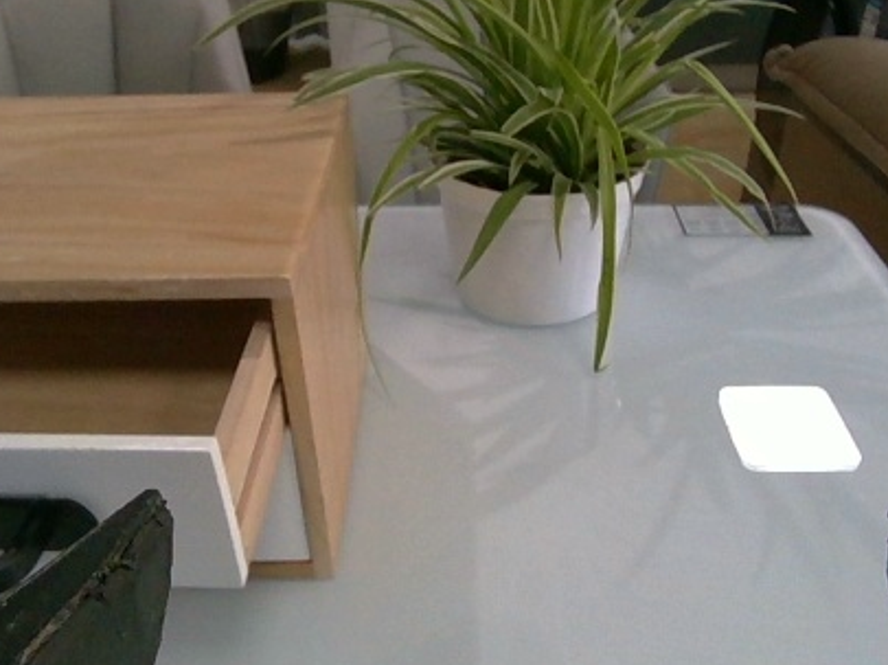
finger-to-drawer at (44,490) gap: 29.2 cm
